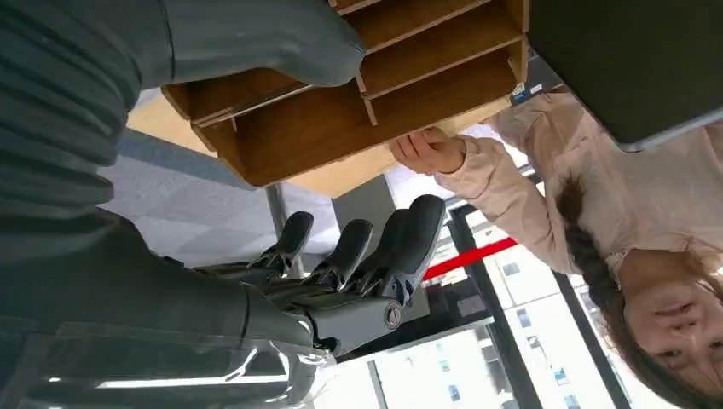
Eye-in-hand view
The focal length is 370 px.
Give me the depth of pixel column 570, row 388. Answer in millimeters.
Its depth is about 2880mm.
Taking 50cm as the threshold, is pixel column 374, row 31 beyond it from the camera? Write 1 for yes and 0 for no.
0
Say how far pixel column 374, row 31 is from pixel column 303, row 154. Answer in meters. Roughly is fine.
Just about 0.09m.
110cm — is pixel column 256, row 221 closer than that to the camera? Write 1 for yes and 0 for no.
0
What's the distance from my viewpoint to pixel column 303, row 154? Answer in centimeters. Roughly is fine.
I'd say 26cm.
